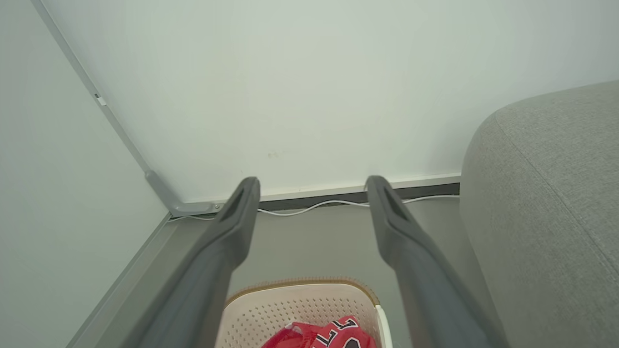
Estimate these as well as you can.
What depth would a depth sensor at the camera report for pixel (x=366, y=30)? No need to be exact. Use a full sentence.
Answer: Relative to the camera, pixel (x=366, y=30) sits at a depth of 50 cm.
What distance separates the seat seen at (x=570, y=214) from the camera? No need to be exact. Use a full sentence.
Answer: The scene depth at the seat seen at (x=570, y=214) is 25 cm.
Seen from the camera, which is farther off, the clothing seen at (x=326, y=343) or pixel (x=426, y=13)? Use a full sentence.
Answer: Ranking the clothing seen at (x=326, y=343) and pixel (x=426, y=13) by depth, the farther comes out as pixel (x=426, y=13).
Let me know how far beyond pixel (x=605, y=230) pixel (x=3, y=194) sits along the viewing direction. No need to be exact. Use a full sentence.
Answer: Pixel (x=3, y=194) is farther from the camera than pixel (x=605, y=230) by 25 cm.
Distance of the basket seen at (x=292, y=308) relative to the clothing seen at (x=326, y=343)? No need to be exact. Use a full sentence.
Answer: The estimated distance from the basket seen at (x=292, y=308) to the clothing seen at (x=326, y=343) is 13 cm.
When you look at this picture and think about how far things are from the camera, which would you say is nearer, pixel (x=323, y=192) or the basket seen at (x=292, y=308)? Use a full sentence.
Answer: Measured from the camera, the closer of pixel (x=323, y=192) and the basket seen at (x=292, y=308) is the basket seen at (x=292, y=308).
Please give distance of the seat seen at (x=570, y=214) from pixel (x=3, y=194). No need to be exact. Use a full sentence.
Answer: A straight line from the seat seen at (x=570, y=214) to pixel (x=3, y=194) would be 82 cm long.
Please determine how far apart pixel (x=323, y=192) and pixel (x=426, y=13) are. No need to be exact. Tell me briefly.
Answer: The 3D distance between pixel (x=323, y=192) and pixel (x=426, y=13) comes to 46 cm.
